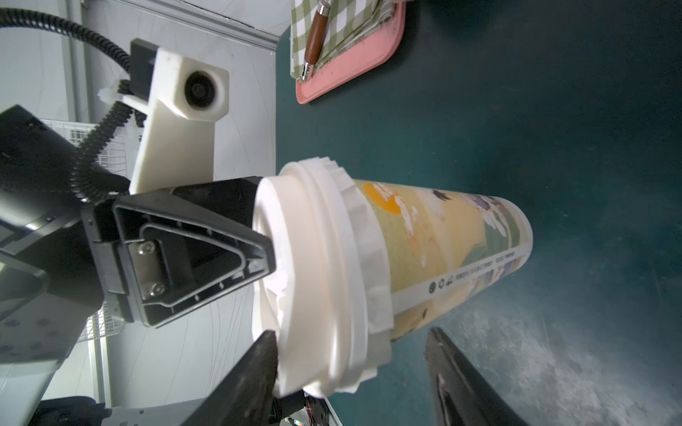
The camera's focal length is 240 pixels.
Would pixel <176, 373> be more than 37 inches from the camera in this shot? No.
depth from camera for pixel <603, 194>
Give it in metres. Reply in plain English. Pixel <603, 194> appears at a camera distance of 0.15 metres.
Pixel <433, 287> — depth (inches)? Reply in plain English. From where the picture was taken, pixel <433, 287> is about 4 inches away.
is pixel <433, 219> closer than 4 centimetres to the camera No.
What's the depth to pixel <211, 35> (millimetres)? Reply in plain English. Pixel <211, 35> sits 588 millimetres from the camera.
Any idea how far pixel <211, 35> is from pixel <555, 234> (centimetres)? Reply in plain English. Pixel <211, 35> and pixel <555, 234> sit about 76 centimetres from each other.
